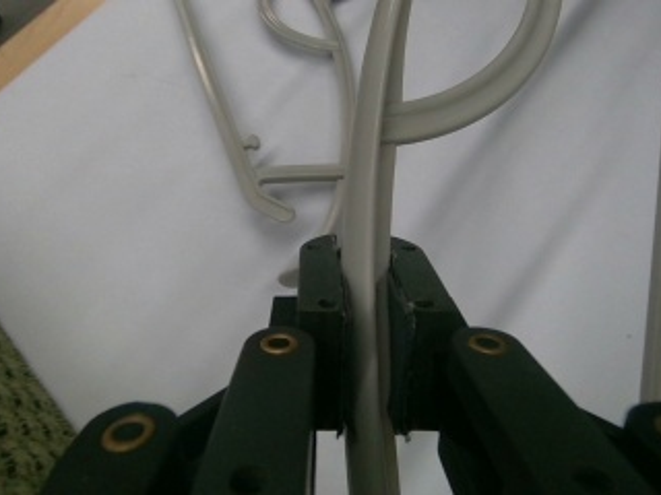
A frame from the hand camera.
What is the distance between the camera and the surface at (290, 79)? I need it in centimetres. Depth: 29.9 centimetres.
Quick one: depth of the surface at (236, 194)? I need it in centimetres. Close to 26.6 centimetres.
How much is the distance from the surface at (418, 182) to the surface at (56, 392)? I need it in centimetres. It's about 22.5 centimetres.
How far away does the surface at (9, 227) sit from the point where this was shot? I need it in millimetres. 287 millimetres from the camera.
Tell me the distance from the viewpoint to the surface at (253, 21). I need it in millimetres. Somewhere near 331 millimetres.
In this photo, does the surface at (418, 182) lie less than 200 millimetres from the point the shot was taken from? no
